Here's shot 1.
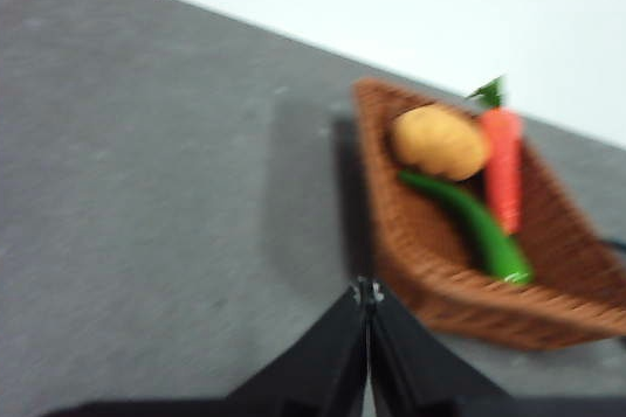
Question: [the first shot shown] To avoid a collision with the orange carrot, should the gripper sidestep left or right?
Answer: left

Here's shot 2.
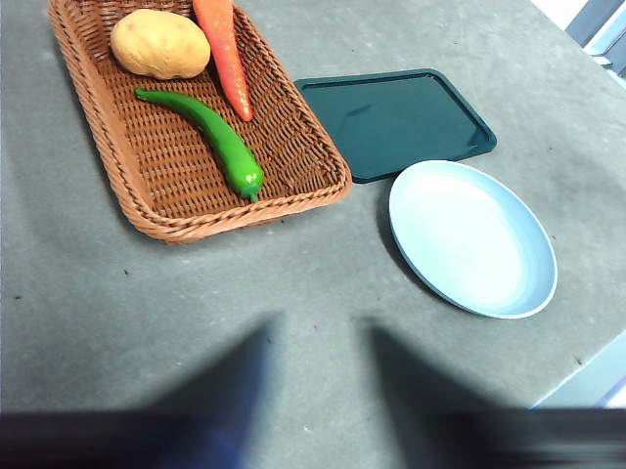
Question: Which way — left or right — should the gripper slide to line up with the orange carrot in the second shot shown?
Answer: left

